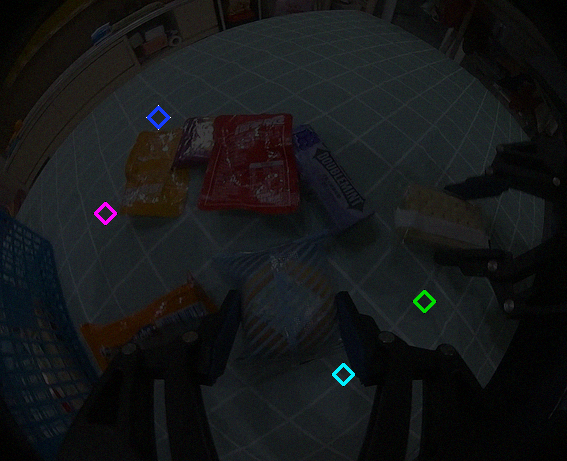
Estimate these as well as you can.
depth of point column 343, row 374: 0.096 m
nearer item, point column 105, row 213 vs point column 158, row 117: point column 105, row 213
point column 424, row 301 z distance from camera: 0.106 m
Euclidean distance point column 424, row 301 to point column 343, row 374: 0.063 m
